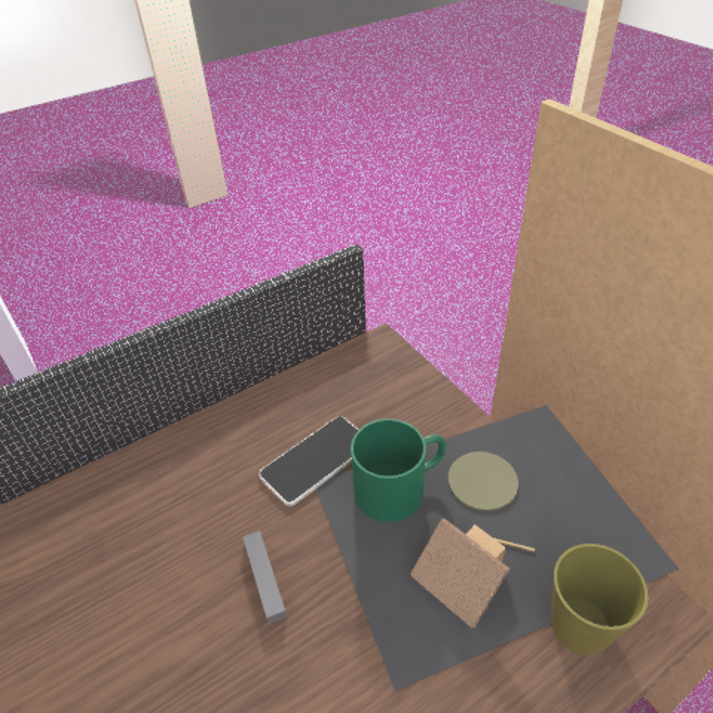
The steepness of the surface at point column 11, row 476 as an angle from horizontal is 90 degrees.
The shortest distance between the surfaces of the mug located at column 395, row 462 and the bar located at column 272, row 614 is 5.0 inches.
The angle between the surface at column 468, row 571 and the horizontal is 46 degrees.
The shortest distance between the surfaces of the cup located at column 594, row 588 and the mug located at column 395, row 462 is 7.2 inches.
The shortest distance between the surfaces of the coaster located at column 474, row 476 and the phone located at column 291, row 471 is 4.5 inches.
